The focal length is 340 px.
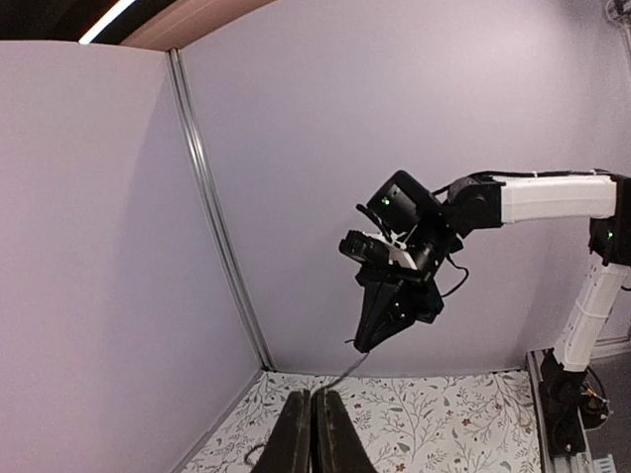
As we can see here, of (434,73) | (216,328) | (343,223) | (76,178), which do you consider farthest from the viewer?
(216,328)

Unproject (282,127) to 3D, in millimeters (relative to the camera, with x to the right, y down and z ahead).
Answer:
(-76, -248, 741)

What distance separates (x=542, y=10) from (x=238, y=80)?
0.698m

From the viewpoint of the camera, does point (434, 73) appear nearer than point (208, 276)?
Yes

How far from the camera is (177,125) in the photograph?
2.591 feet

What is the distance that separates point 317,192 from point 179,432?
0.646 metres

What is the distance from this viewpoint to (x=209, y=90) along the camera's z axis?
2.556 ft

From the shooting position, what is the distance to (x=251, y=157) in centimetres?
79.4

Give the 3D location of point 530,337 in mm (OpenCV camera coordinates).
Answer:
(508, 241, 667)

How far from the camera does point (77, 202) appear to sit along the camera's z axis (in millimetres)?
527

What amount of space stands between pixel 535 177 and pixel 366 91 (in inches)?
15.52

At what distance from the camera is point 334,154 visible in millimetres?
717

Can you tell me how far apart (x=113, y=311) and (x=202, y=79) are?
0.599 meters

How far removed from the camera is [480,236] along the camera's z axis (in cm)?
65.0

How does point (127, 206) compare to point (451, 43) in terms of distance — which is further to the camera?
point (127, 206)

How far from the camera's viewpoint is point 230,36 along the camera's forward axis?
2.336 feet

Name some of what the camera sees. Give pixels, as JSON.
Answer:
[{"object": "cable", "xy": [342, 376]}]

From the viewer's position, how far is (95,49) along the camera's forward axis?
0.554m
